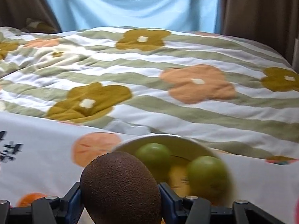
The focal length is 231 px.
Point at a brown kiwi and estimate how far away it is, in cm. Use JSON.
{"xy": [121, 197], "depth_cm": 11.5}
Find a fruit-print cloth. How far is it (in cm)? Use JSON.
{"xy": [54, 153], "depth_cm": 39.4}
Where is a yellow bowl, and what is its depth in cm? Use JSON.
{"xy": [232, 186], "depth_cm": 26.7}
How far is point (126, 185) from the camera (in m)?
0.119
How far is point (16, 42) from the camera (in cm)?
128.8
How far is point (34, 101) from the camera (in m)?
0.892
